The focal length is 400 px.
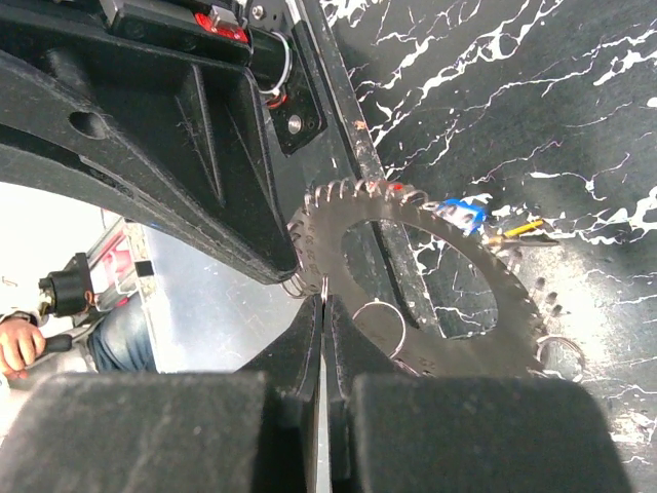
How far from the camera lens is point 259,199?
149 millimetres

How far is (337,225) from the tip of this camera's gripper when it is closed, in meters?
0.04

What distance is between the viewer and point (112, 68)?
12.1cm

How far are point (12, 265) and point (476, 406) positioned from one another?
116.7cm

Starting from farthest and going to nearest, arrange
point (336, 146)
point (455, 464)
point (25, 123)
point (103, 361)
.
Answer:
point (103, 361)
point (336, 146)
point (25, 123)
point (455, 464)

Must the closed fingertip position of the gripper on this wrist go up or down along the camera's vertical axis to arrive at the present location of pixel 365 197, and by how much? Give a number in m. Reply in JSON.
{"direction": "up", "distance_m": 0.045}

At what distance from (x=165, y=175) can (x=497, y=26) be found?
0.29 metres

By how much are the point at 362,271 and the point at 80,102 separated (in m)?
0.33

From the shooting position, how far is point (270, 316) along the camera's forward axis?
20.48 inches

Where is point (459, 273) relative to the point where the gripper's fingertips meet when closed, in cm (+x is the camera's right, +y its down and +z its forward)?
(11.2, 0.0, 19.1)

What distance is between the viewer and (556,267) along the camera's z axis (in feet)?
0.95

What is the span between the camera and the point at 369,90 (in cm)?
38.6

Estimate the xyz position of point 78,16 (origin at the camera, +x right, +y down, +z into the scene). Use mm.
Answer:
(-70, -66, 112)

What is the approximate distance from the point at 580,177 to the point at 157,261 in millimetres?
675

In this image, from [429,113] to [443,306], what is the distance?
6.60 inches

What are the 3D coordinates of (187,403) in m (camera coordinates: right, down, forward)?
(-0.011, 0.012, 0.032)

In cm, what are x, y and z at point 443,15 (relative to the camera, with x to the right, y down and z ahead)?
(9.5, -19.3, 32.8)

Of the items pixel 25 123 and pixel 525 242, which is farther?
pixel 525 242

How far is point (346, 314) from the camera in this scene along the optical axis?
12.1 cm

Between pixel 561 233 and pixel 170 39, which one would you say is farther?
pixel 561 233

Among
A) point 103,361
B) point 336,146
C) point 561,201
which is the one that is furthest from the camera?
point 103,361

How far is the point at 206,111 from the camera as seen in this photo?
5.35 inches

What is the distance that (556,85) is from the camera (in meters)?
0.28

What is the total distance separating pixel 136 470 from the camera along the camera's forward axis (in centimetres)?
2.9

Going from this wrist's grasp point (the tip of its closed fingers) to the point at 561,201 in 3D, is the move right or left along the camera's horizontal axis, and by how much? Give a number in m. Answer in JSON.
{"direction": "right", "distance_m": 0.166}

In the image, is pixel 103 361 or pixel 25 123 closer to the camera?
pixel 25 123

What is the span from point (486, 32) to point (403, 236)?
0.598 ft
